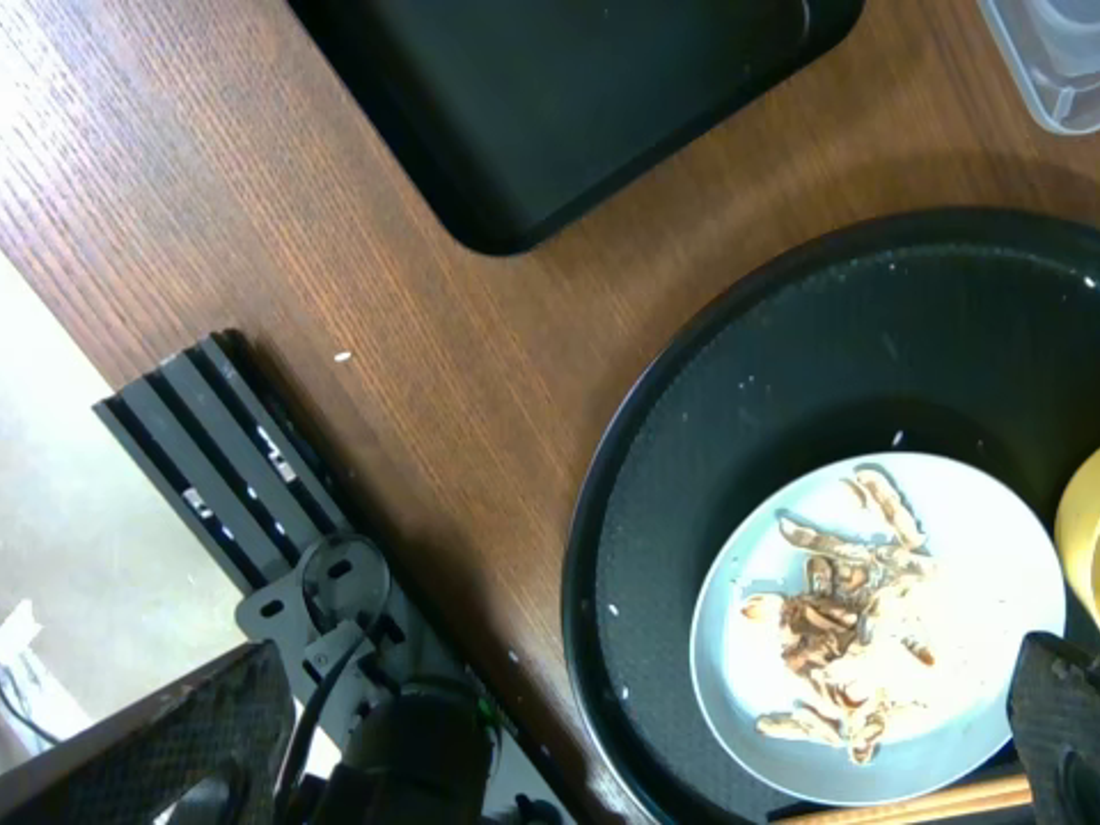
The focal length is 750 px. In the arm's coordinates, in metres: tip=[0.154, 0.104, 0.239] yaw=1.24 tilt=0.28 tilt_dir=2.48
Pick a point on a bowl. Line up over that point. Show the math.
Bowl: at (988, 546)
Going straight down, the gripper lands at: (605, 381)
Offset right in the picture ≈ 0.191 m
Offset up in the picture ≈ -0.083 m
Picture right, in the arm's axes = (cos(yaw), sin(yaw)) = (cos(1.24), sin(1.24)) = (0.325, 0.946)
Picture up, in the arm's axes = (-sin(yaw), cos(yaw)) = (-0.946, 0.325)
Move = offset right × picture right + offset up × picture up = 0.191 × (0.325, 0.946) + (-0.083) × (-0.946, 0.325) = (0.141, 0.154) m
New position = tip + move = (0.154, 0.104) + (0.141, 0.154) = (0.295, 0.258) m
Length of the move = √(0.141² + 0.154²) = 0.209 m
Lined up before the move (within 0.02 m)? 0.209 ≥ 0.02, so no
